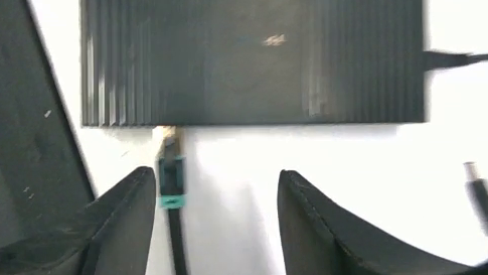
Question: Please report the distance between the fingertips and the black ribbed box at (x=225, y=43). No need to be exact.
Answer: Roughly 55 millimetres

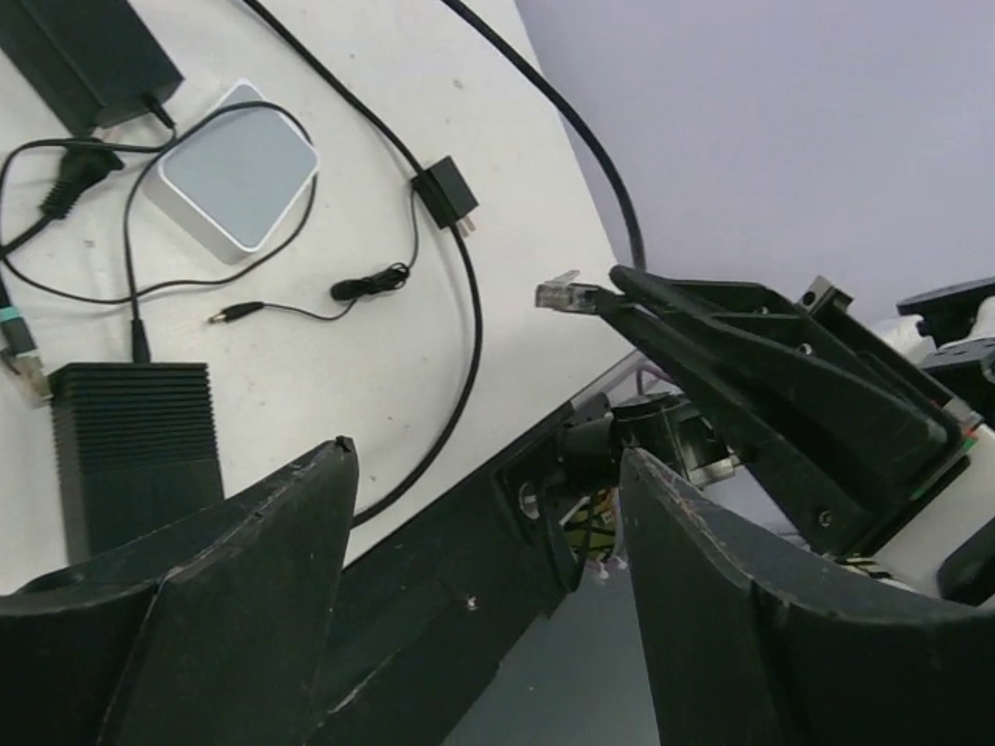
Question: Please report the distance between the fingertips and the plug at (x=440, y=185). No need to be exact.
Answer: Roughly 423 millimetres

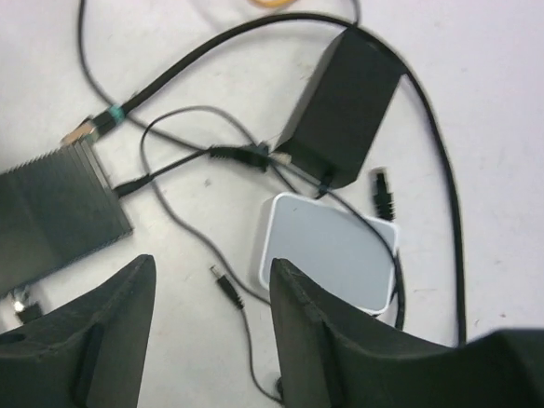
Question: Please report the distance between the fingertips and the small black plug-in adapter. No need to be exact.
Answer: Roughly 181 millimetres

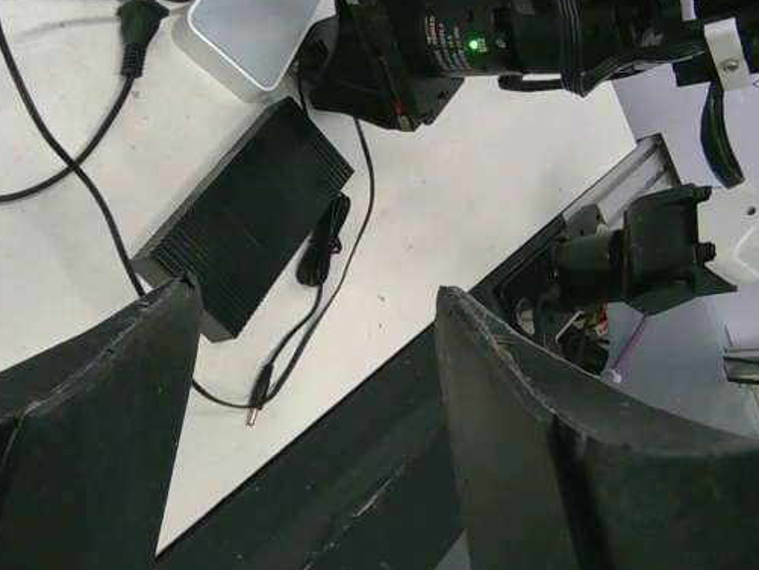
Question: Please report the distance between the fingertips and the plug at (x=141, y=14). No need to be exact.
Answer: Roughly 277 millimetres

